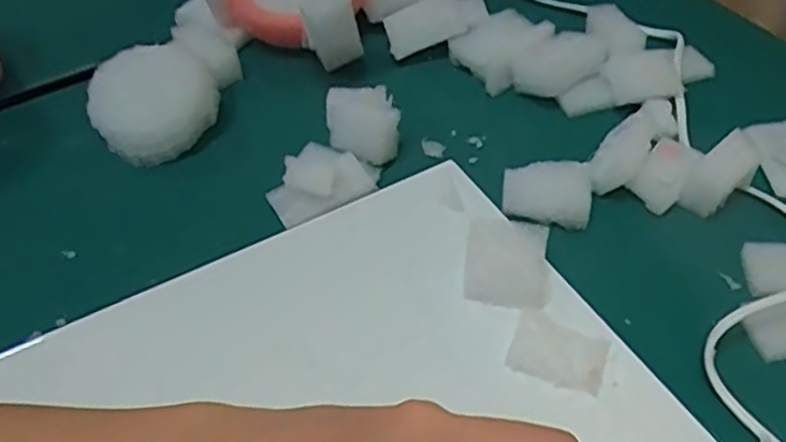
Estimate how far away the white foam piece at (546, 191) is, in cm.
38.7
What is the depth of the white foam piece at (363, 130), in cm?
43.0
